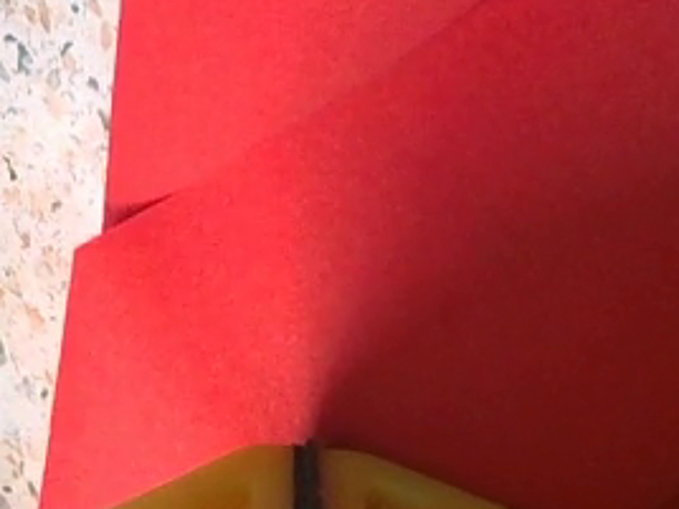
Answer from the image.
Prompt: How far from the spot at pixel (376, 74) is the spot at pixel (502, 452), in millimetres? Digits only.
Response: 31

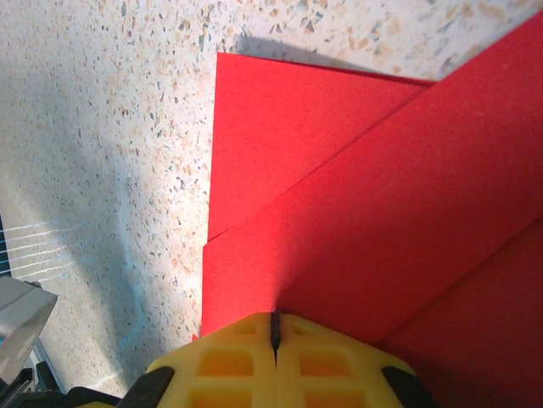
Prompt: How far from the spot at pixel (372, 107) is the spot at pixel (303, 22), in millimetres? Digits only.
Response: 27

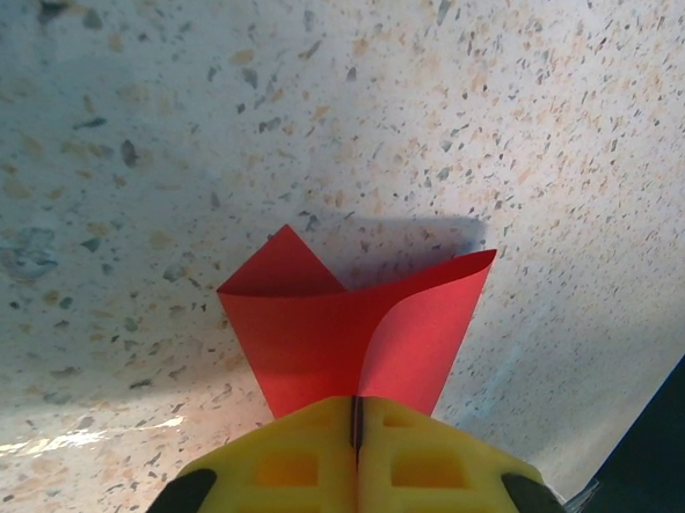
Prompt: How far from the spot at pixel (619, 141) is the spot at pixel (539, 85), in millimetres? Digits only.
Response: 62

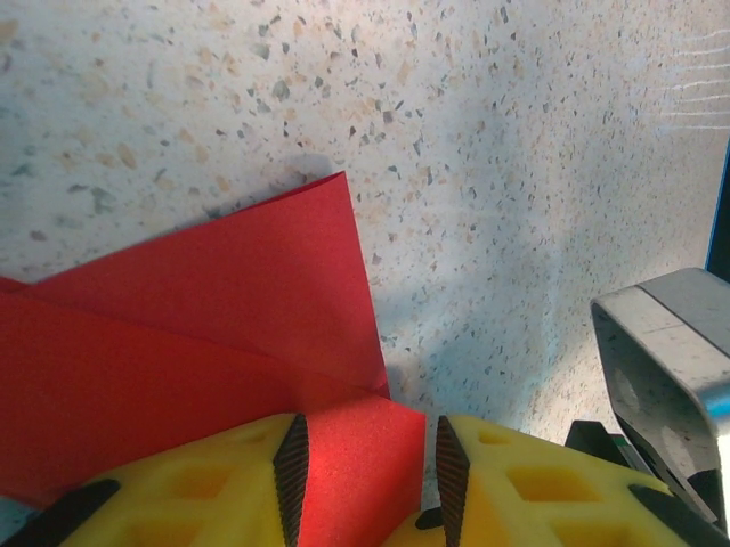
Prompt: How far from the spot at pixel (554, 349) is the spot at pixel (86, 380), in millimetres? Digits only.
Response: 190

